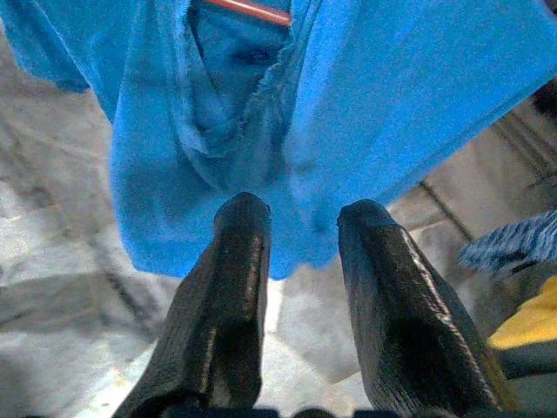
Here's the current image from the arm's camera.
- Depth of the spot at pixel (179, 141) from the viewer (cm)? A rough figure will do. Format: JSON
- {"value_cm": 19}
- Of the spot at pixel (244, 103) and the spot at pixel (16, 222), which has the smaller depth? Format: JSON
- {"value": "spot at pixel (244, 103)"}
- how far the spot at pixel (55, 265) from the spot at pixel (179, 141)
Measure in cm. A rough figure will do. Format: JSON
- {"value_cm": 64}
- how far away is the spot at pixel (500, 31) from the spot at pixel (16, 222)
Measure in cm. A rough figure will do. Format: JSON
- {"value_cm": 82}
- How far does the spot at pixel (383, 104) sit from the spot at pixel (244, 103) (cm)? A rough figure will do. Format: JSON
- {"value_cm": 7}
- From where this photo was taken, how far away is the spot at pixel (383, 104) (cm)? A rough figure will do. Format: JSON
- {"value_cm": 18}
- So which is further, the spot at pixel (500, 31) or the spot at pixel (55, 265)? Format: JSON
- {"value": "spot at pixel (55, 265)"}
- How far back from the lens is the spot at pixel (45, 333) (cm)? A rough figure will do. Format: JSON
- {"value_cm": 64}
